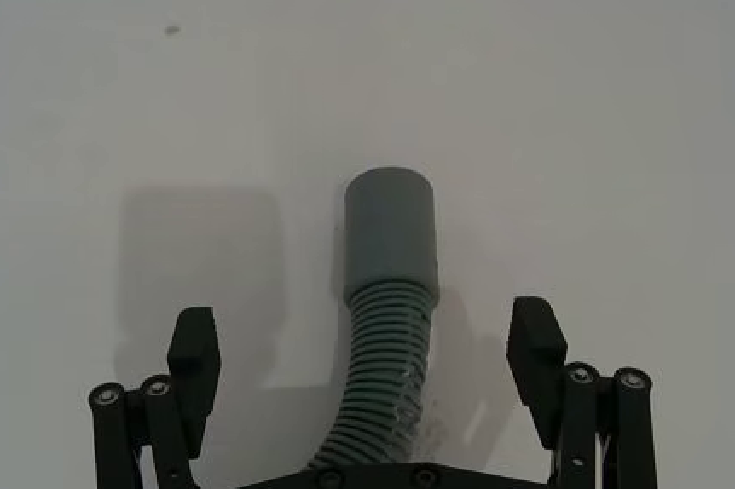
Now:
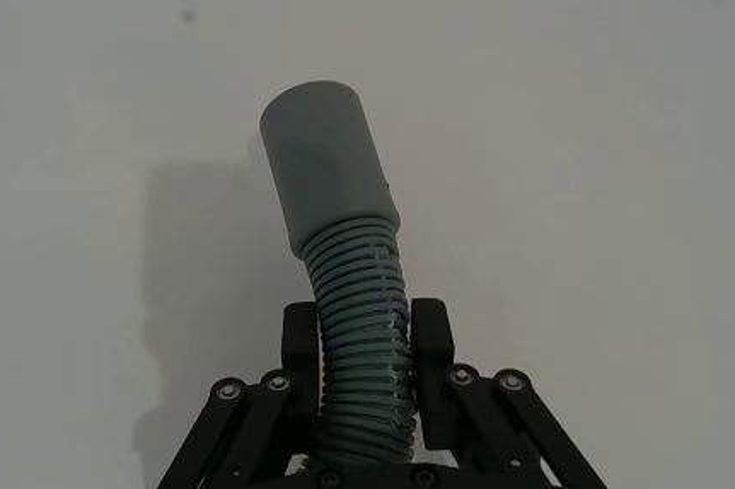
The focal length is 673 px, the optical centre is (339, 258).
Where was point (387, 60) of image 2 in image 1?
[371, 112]
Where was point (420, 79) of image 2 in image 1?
[400, 130]
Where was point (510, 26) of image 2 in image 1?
[483, 84]
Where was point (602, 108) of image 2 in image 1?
[567, 159]
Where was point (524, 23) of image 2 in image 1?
[496, 81]
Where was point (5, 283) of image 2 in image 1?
[10, 311]
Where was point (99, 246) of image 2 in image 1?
[100, 277]
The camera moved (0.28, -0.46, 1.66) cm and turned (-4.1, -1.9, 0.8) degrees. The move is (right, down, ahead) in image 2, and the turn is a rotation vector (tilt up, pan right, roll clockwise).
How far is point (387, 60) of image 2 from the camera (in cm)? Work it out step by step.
In image 1: (371, 112)
Lens distortion: small
Corrected for the turn = (371, 112) rotated by (4.1, 1.9, -0.8) degrees = (392, 60)
Parallax in x = 392 - 387 = 5 px, too small to triangulate
Depth ~ 25.7 cm
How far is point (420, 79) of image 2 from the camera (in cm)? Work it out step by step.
In image 1: (400, 130)
Lens distortion: small
Corrected for the turn = (400, 130) rotated by (4.1, 1.9, -0.8) degrees = (422, 78)
Parallax in x = 422 - 420 = 2 px, too small to triangulate
Depth ~ 25.3 cm
